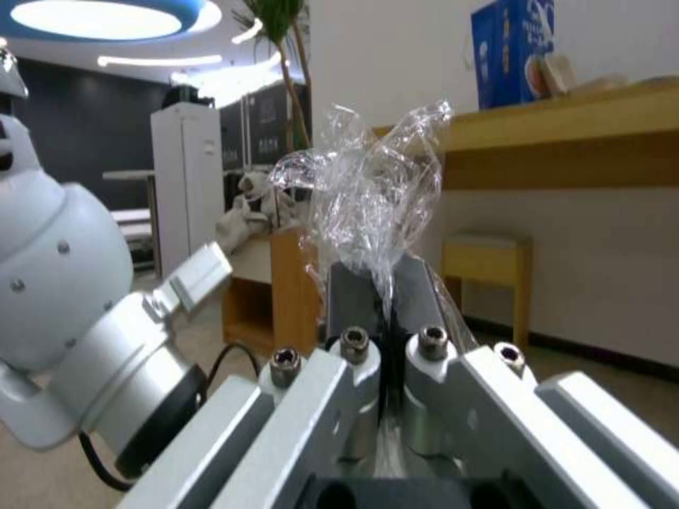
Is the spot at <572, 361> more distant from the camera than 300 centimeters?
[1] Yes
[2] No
[2]
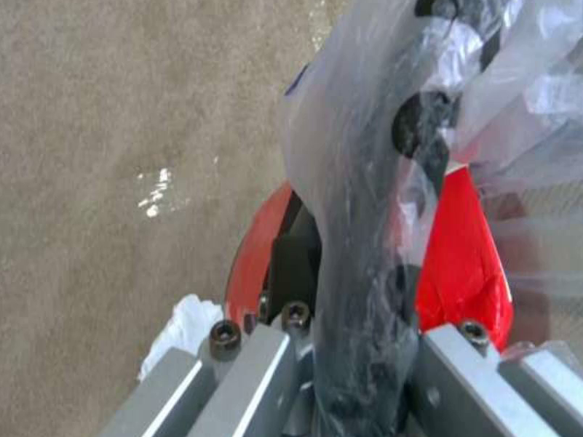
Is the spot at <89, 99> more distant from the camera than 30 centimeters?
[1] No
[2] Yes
[2]
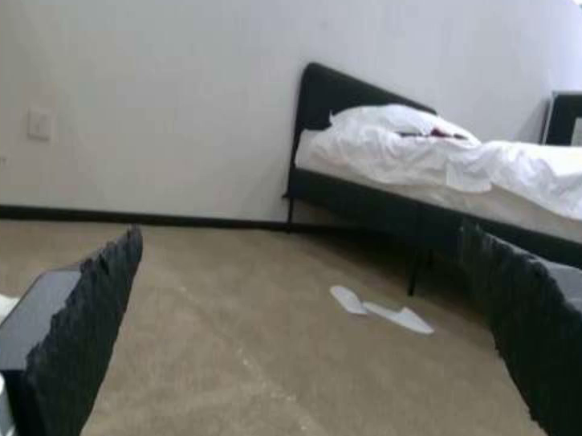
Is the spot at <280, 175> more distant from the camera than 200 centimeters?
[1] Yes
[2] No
[1]
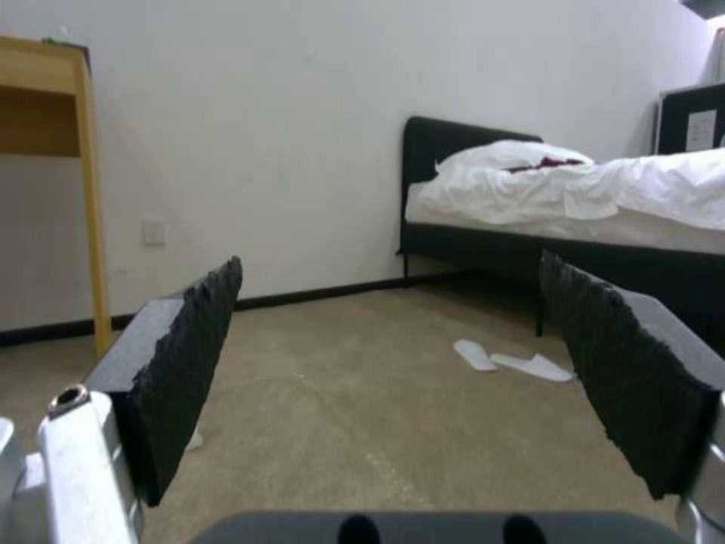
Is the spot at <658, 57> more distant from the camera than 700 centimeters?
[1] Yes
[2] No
[2]
